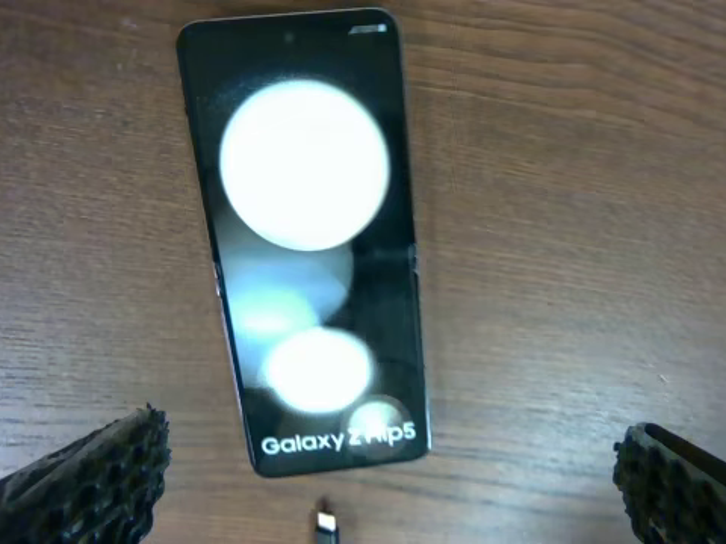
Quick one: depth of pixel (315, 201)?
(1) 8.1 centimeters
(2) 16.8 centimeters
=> 2
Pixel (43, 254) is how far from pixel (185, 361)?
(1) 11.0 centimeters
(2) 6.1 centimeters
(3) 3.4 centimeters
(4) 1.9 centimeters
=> 2
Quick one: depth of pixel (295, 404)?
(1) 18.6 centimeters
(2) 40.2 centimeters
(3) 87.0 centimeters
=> 1
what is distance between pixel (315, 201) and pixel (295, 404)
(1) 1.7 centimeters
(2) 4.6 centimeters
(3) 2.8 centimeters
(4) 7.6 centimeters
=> 4
